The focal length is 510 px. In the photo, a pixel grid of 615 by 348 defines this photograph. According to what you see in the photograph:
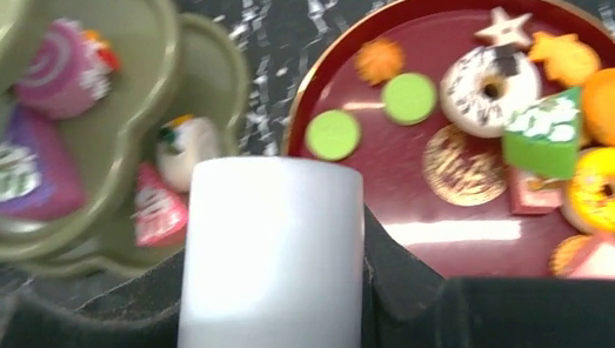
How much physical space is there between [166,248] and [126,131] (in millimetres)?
146

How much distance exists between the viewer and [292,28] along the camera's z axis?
1.577ft

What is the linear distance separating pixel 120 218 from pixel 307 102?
0.19 metres

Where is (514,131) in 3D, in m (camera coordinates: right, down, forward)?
(0.141, -0.029, 0.341)

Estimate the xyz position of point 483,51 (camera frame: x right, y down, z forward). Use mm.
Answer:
(129, -90, 365)

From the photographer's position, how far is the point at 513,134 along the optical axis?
34.3 cm

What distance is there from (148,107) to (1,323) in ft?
1.04

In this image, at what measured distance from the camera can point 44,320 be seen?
3.7cm

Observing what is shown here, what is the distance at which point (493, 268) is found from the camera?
0.39 m

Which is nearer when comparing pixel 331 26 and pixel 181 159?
pixel 181 159

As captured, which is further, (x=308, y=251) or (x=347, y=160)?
(x=347, y=160)

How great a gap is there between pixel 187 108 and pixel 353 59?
0.526ft

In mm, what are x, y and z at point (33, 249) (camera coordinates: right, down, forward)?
(-170, 47, 323)

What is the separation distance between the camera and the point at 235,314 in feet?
0.24

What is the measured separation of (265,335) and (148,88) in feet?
0.96

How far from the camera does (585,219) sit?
0.36 m

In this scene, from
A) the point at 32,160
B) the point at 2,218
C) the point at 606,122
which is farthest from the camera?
the point at 606,122

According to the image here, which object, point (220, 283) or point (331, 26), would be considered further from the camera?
point (331, 26)

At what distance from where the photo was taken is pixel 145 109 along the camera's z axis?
333mm

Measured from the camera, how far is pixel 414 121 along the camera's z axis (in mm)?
425

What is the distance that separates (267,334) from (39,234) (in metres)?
0.30

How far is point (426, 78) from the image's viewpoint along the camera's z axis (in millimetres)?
438

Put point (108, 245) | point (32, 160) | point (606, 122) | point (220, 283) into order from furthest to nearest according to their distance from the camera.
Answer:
point (108, 245) > point (606, 122) > point (32, 160) > point (220, 283)
